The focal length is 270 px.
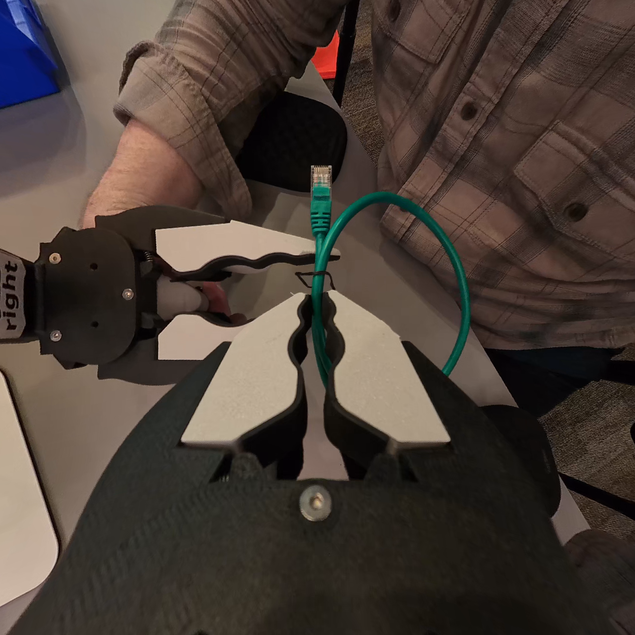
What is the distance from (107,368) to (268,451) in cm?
12.5

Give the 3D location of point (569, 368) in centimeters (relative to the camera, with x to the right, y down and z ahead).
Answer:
(34.2, 6.9, 36.2)

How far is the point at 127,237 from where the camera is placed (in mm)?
145

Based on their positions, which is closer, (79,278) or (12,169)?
(79,278)

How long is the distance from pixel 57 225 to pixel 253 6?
309 mm

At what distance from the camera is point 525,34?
0.170 metres

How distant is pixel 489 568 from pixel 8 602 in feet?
1.426

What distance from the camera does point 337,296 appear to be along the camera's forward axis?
0.120 m

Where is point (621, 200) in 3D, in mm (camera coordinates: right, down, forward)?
(197, -76, 173)

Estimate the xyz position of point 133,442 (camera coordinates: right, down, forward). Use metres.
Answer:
(-0.043, 0.030, 0.063)

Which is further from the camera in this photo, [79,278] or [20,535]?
[20,535]

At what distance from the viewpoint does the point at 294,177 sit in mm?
330

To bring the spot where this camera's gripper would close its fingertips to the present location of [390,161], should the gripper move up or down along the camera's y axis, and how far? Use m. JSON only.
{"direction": "up", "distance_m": 0.165}

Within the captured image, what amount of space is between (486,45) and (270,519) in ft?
1.001

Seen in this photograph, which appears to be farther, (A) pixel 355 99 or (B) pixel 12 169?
(A) pixel 355 99

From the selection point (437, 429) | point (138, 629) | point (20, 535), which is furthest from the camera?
point (20, 535)

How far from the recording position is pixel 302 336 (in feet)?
0.335

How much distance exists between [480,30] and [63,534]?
560mm

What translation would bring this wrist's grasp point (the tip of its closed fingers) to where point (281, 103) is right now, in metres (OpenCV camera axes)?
(-0.046, -0.265, 0.201)

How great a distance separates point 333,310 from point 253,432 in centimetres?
6.1

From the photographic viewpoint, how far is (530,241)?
0.765ft

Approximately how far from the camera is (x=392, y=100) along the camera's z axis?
26.6cm

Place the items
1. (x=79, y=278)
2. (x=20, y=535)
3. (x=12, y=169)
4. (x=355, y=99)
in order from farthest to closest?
(x=355, y=99) > (x=12, y=169) > (x=20, y=535) > (x=79, y=278)

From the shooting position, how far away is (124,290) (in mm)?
140

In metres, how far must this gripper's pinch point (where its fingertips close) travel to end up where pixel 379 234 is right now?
0.237

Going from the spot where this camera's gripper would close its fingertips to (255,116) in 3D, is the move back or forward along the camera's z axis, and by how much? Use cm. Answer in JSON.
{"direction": "forward", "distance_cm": 16.2}

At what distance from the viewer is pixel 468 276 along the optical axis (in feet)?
0.946
